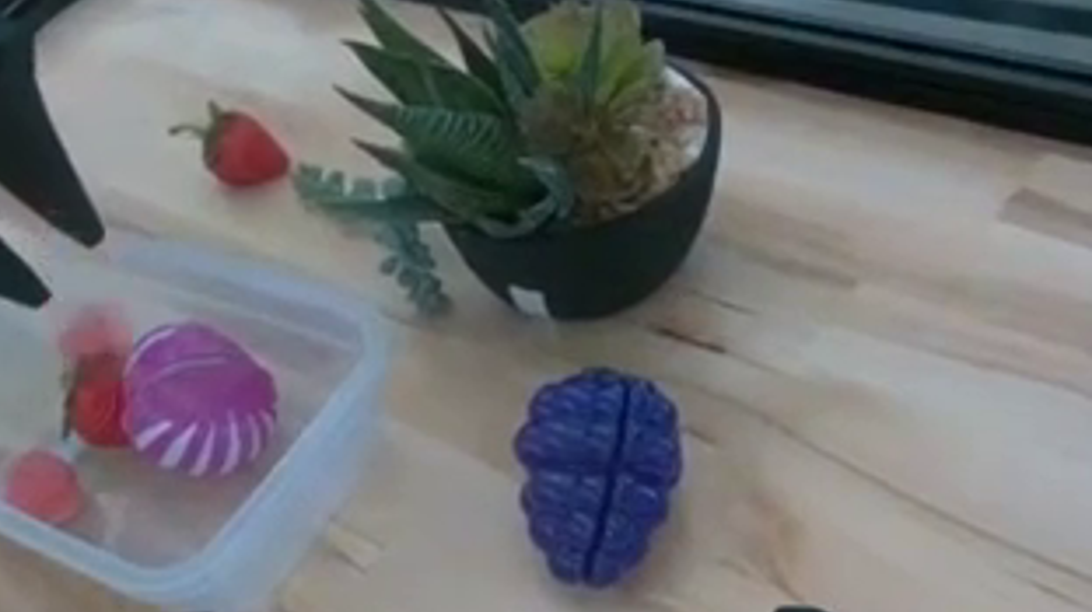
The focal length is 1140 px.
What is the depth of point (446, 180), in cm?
34.6
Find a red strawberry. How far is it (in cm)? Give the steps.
Pixel: (250, 159)
Edges: (208, 117), (267, 181)
Size in pixels = sqrt((267 - 208)^2 + (181 - 117)^2) = 87 px
Physical size: about 3.8 cm
Depth = focal length * physical size / size in pixels = 1140 * 3.8 / 87 = 49.8 cm
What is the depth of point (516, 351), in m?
0.413
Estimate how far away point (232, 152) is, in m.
0.506
